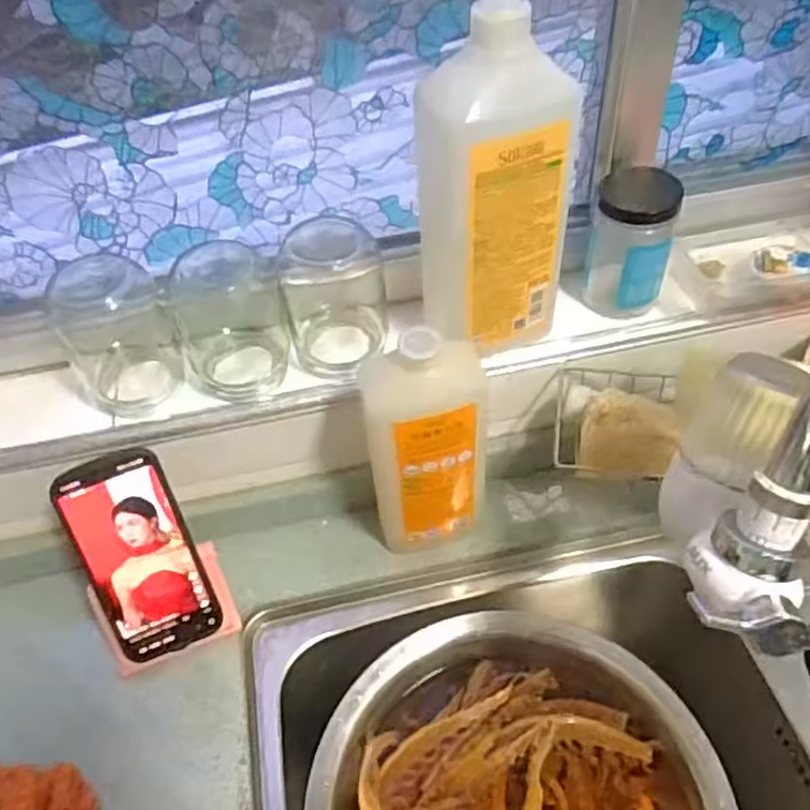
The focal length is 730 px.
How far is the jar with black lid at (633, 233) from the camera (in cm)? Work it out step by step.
Endpoints: (645, 166), (618, 318)
True size ≈ 12.4 cm
Size in the image = √((645 − 618)² + (318 − 166)²) = 154 px
Distance = focal length × true size ÷ size in the image = 730 × 12.4 ÷ 154 = 58.8 cm
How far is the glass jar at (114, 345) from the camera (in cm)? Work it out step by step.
Endpoints: (75, 259), (150, 414)
True size ≈ 13.1 cm
Size in the image = √((150 − 75)² + (414 − 259)²) = 172 px
Distance = focal length × true size ÷ size in the image = 730 × 13.1 ÷ 172 = 55.6 cm
